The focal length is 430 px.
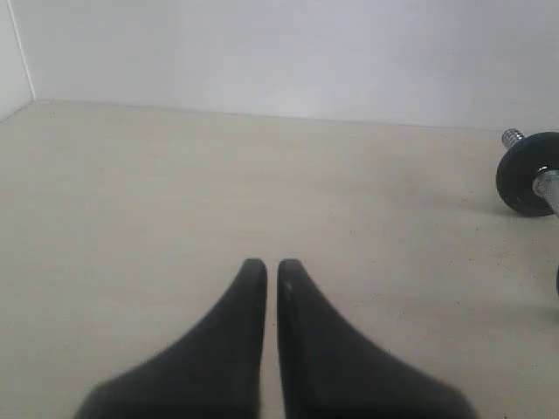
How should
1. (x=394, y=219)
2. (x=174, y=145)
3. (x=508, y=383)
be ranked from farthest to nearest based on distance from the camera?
1. (x=174, y=145)
2. (x=394, y=219)
3. (x=508, y=383)

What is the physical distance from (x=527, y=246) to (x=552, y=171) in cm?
7.7

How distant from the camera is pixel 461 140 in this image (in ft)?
2.051

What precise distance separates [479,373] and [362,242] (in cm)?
15.2

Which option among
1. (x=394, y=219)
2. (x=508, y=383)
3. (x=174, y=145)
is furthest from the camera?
(x=174, y=145)

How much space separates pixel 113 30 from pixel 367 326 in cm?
51.2

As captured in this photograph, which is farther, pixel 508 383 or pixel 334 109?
pixel 334 109

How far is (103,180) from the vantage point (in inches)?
19.81

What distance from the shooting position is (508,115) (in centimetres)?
63.8

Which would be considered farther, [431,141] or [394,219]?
[431,141]

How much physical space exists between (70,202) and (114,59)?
0.847 feet

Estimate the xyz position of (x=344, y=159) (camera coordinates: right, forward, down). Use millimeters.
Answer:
(88, 566, -41)

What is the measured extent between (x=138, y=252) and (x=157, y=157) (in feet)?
0.600

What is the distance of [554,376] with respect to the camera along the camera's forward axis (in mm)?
307

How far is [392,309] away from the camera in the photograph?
1.160ft

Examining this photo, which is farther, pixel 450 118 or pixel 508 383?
pixel 450 118

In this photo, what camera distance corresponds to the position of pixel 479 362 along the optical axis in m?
0.315

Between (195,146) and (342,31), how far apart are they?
252 millimetres

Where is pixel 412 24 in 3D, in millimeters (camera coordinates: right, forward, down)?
(178, 573, -218)

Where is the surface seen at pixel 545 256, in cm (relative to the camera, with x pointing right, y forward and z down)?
(25.7, 41.7, 6.3)

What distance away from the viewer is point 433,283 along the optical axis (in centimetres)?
38.1

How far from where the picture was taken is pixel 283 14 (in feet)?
1.882

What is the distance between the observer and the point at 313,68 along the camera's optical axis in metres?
0.614
